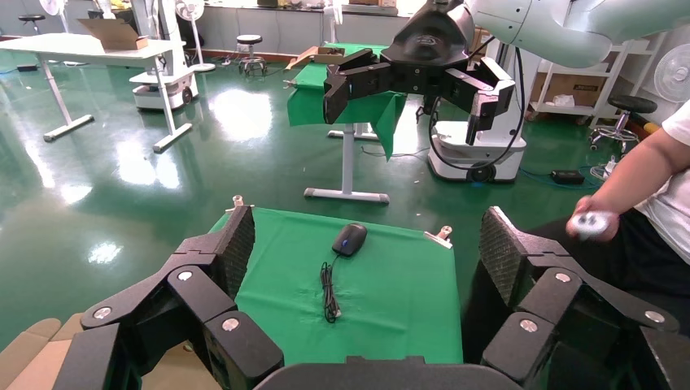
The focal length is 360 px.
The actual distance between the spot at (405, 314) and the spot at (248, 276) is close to 0.34 metres.
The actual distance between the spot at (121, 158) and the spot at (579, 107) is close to 4.41 metres.
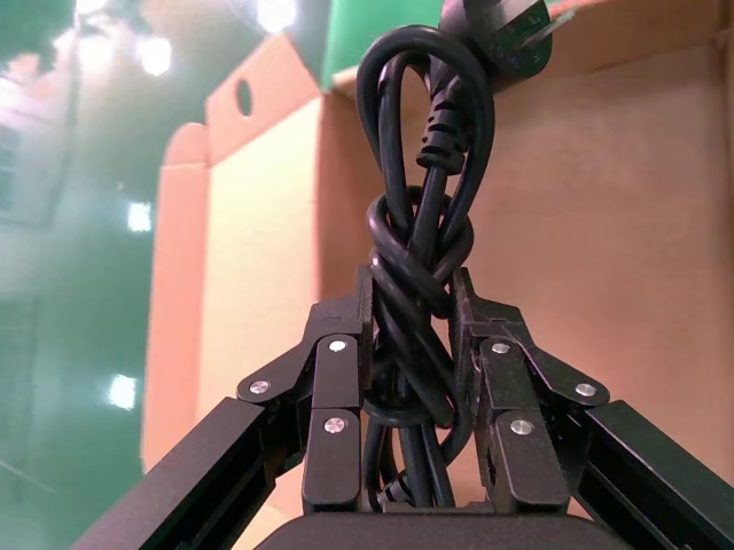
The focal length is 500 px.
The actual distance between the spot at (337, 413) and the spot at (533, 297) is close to 0.17 metres.
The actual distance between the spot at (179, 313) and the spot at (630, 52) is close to 0.34 metres.
